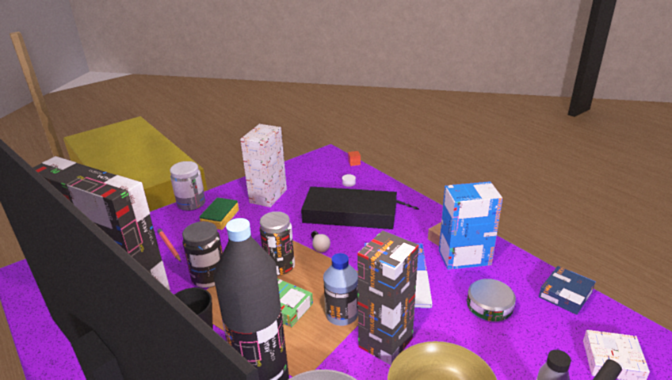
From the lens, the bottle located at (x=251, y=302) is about 700 mm away.
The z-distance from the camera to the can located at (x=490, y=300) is 938 mm.
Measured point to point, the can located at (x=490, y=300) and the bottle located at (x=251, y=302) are 464 mm apart.
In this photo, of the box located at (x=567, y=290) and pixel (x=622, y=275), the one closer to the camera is the box located at (x=567, y=290).
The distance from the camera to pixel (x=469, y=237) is 1028 mm.
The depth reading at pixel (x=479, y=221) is 1009 mm.
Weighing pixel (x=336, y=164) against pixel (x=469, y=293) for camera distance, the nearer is pixel (x=469, y=293).
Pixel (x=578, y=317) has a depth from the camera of 944 mm.
